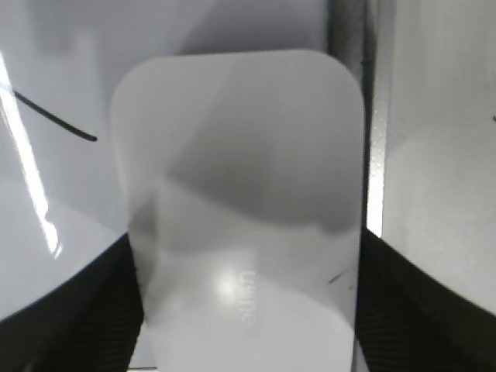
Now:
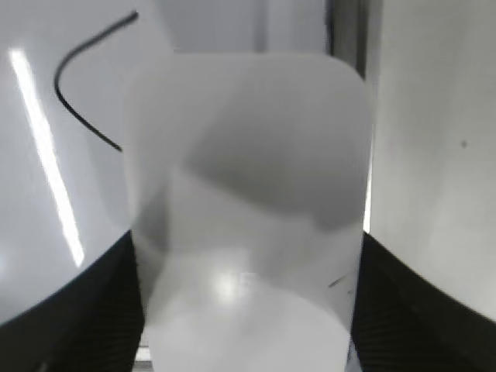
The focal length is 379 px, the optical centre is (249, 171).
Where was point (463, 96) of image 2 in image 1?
out of view
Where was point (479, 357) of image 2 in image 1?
on the gripper
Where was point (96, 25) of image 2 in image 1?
out of view
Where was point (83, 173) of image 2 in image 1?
[1, 153]
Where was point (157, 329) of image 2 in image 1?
moved
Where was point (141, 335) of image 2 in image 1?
on the gripper
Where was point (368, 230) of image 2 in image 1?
[377, 228]
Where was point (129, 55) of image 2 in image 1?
out of view
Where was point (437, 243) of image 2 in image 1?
[462, 245]
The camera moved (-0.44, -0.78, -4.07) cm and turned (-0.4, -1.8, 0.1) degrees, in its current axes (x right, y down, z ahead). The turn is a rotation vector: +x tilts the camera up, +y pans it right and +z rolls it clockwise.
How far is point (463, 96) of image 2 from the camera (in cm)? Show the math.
Match in image 1: out of view, so can't triangulate
Depth by eye ≈ 15.6 cm
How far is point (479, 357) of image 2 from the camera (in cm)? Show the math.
Match in image 1: it moves with the camera, so can't triangulate
Depth by eye ≈ 5.8 cm
